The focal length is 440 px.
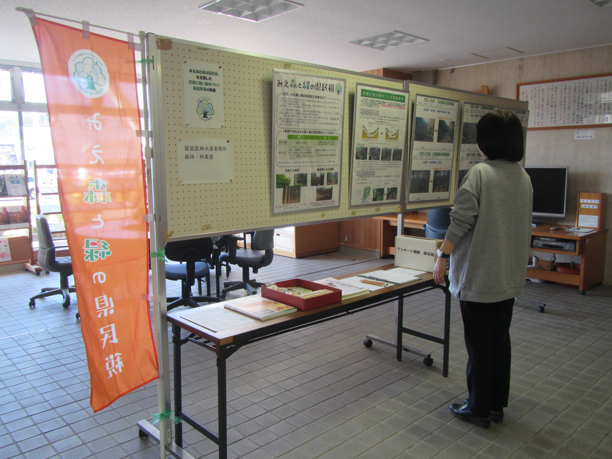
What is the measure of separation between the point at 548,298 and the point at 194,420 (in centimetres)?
391

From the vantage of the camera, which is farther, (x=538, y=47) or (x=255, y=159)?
(x=538, y=47)

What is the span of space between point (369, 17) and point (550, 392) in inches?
132

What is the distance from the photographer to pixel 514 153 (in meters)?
2.15

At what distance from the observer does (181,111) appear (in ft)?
6.00

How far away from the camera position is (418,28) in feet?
14.3

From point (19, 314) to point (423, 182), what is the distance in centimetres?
385

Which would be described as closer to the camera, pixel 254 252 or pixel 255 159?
pixel 255 159

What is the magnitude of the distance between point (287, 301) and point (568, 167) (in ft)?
15.0

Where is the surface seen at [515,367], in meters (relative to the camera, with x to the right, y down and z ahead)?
(1.44, 0.95, 3.02)

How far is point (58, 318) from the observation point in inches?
159

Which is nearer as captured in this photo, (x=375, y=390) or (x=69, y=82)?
(x=69, y=82)

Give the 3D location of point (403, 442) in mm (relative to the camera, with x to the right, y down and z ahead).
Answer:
(485, 1057, 2170)

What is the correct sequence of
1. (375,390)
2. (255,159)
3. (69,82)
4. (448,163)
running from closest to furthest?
1. (69,82)
2. (255,159)
3. (375,390)
4. (448,163)

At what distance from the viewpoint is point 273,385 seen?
2.77 meters

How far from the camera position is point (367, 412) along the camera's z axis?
8.03 feet

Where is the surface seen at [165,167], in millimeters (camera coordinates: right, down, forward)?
(-584, -257, 1817)

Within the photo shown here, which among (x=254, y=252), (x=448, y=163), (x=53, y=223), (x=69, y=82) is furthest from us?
(x=53, y=223)

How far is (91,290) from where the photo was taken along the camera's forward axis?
1.72 metres

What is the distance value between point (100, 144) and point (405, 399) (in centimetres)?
212

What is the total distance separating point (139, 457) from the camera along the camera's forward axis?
2.07 meters

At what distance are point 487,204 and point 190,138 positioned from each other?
1409 millimetres

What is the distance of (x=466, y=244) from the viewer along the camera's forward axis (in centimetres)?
218
